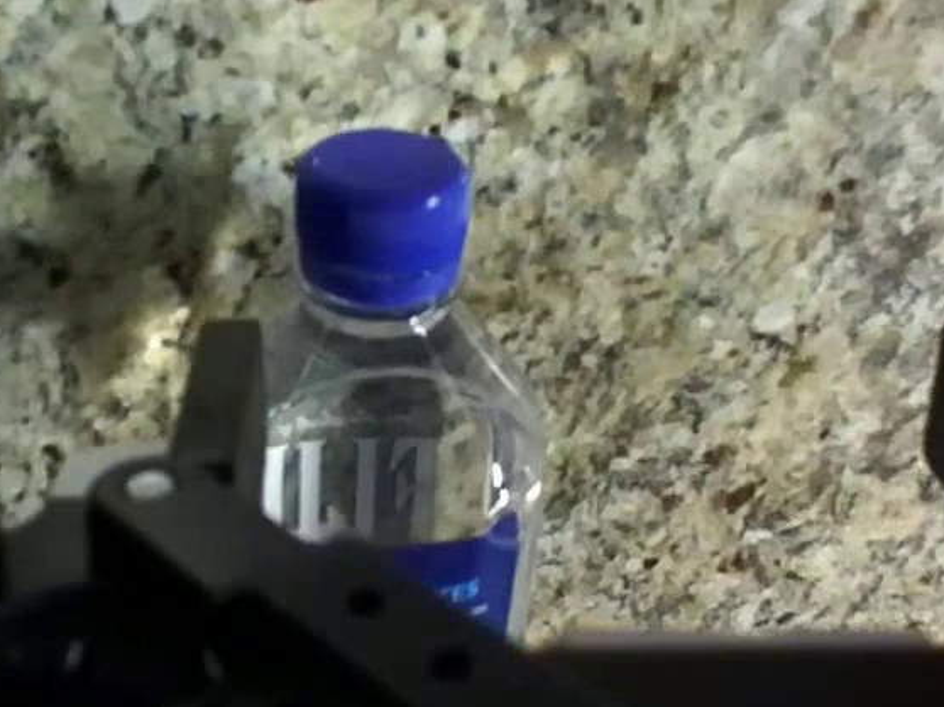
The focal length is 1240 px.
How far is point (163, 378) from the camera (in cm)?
26.8
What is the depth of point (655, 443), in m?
0.297
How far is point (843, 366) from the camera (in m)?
0.293
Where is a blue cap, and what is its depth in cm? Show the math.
Pixel: (386, 181)
Opposite edges: (382, 129), (382, 312)
Apparent size = 312 - 129 = 183 px
Actual size ≈ 3.3 cm
Distance = focal length * actual size / apparent size = 1240 * 3.3 / 183 = 22.4 cm
